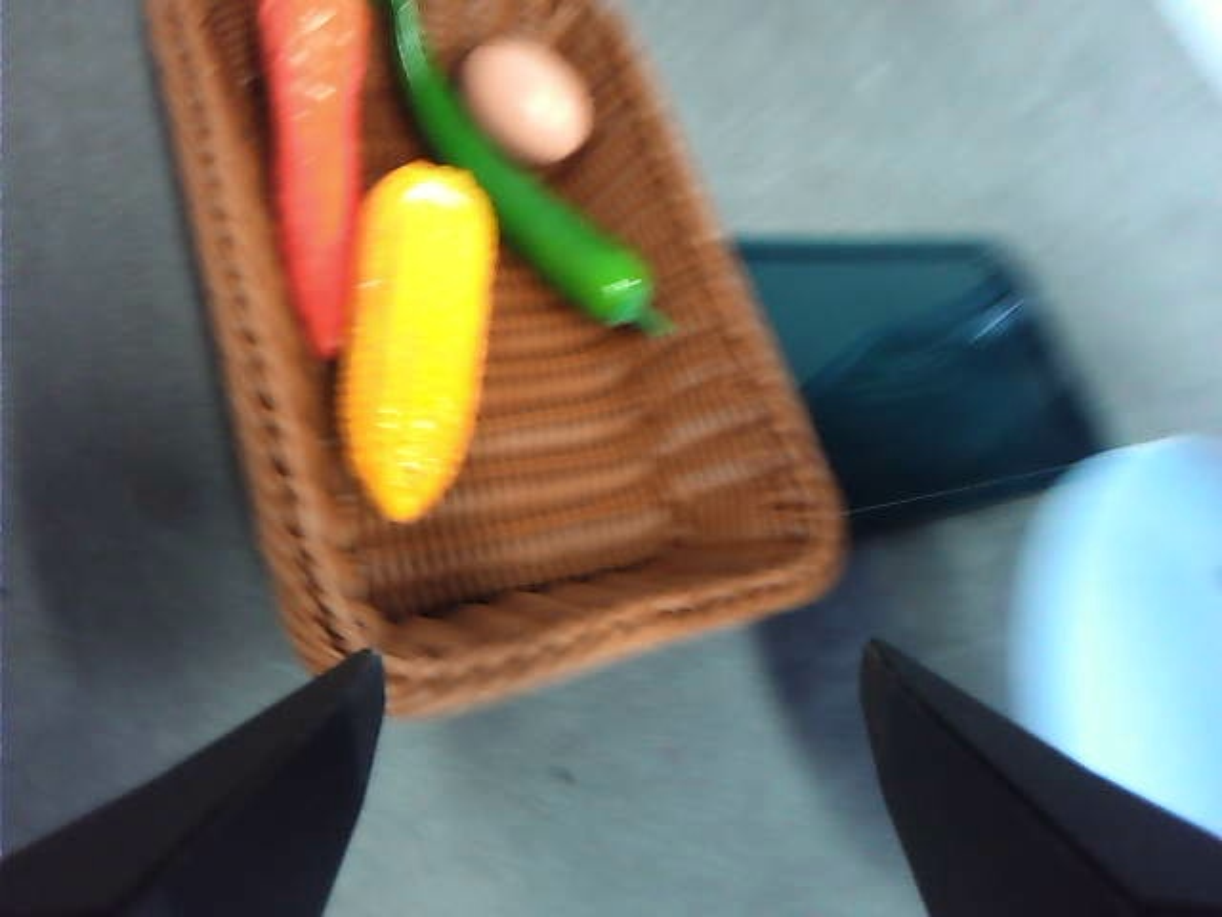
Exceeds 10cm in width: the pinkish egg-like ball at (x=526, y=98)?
No
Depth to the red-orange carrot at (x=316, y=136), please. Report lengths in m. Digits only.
0.313
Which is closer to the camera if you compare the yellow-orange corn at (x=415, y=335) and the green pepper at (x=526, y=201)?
yellow-orange corn
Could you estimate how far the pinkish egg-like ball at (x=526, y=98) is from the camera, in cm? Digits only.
37.5
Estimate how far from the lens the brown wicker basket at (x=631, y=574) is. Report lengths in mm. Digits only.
333
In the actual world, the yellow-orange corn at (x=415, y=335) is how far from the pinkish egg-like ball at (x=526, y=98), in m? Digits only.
0.144
